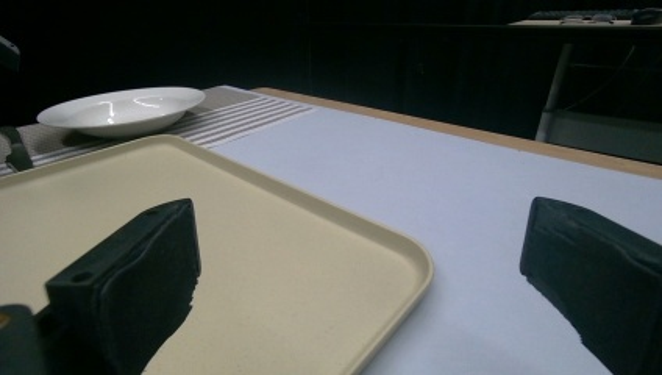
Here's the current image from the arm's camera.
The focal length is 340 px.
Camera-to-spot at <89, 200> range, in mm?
305 millimetres
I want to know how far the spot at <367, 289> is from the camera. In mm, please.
207 millimetres
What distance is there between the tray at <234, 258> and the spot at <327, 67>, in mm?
1288 millimetres
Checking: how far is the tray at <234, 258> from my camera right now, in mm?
233 millimetres
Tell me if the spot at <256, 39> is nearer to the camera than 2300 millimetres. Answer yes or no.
yes
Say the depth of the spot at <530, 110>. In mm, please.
1466 millimetres
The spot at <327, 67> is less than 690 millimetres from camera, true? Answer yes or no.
no
